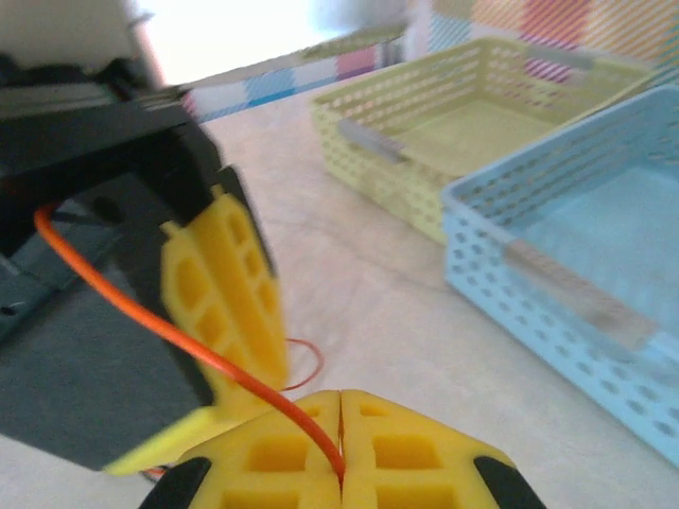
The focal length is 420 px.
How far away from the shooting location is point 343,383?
272mm

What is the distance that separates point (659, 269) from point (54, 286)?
0.387 m

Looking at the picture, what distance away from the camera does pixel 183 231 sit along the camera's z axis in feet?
0.301

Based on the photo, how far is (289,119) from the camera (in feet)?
1.924

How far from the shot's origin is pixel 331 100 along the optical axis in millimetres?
435

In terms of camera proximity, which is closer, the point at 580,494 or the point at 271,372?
the point at 271,372

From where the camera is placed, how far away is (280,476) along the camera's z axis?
0.196 ft

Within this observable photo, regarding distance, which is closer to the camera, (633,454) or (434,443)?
(434,443)

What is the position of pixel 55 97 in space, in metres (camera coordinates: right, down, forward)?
(-0.053, -0.030, 0.079)

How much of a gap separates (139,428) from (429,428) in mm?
58

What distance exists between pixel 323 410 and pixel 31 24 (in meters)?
0.092

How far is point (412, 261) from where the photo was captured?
1.154ft

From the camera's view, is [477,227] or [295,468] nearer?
[295,468]

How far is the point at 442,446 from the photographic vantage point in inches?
2.63

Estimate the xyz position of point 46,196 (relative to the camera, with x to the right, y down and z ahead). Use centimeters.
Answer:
(-5.0, -1.0, 7.2)

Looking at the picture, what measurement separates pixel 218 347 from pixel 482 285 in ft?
0.760

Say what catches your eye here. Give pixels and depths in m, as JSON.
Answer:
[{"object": "green basket", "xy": [424, 159], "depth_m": 0.315}]

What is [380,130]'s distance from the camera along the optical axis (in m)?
0.497
